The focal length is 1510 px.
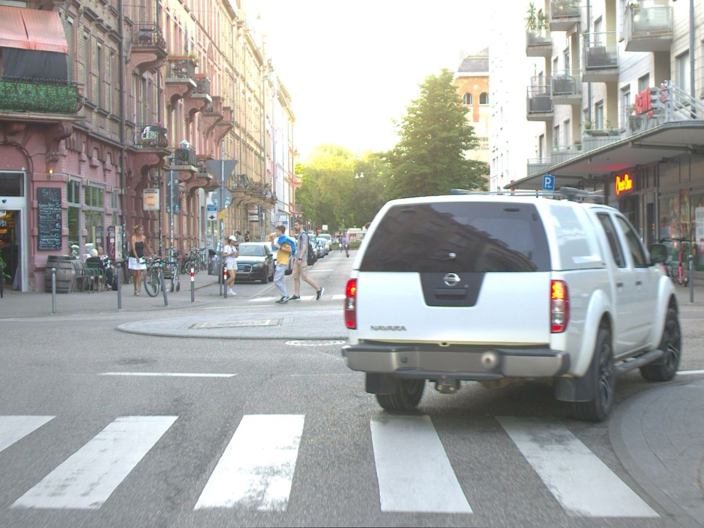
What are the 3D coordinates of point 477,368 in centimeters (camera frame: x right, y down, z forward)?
(90, 75, 1086)

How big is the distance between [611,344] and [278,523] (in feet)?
14.4

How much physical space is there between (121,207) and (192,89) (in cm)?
1612

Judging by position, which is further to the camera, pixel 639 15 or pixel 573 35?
pixel 573 35

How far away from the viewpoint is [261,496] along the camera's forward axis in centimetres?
857

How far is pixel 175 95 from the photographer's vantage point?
6108cm

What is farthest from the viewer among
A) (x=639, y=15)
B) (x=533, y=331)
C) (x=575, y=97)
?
(x=575, y=97)

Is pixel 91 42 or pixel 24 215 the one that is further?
pixel 24 215

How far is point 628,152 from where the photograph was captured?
4068cm

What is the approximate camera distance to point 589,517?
8136mm

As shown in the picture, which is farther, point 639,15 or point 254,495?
point 639,15

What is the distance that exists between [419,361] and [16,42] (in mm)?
28158

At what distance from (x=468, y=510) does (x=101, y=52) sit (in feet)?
123

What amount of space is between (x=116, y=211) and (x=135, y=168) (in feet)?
10.5

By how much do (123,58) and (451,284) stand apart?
38183mm

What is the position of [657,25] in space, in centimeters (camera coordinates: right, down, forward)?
(831, -645, 4103)

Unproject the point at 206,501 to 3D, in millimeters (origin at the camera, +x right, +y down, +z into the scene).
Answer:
(-810, 1316, 8395)

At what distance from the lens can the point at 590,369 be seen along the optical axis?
11115 millimetres

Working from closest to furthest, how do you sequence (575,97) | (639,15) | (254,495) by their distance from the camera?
(254,495) → (639,15) → (575,97)

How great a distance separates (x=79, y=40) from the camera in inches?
1513

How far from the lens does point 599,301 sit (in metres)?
11.3

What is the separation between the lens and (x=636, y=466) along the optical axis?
9846 millimetres

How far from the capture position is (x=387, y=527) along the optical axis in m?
7.73
